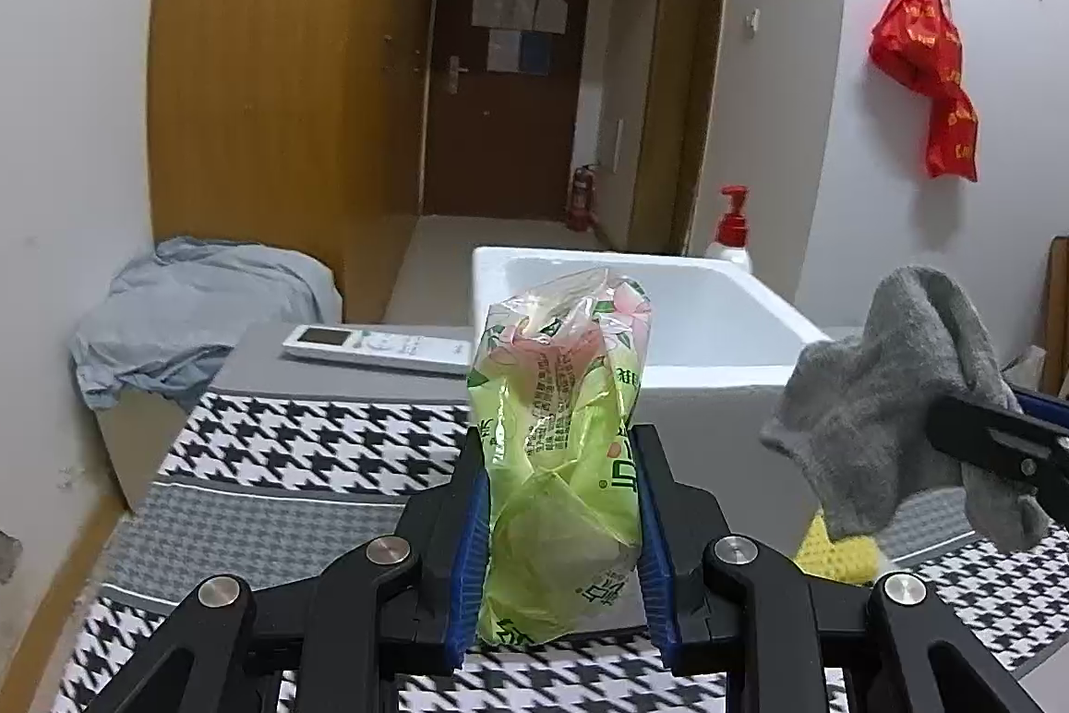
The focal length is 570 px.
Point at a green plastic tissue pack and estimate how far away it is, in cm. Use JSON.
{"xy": [562, 351], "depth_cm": 12.2}
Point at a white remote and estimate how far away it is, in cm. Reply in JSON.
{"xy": [352, 346], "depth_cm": 52.1}
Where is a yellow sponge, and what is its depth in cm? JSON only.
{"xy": [849, 559], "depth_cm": 30.0}
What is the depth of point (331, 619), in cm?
6.4
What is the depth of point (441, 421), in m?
0.451
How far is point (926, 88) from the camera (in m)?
1.301
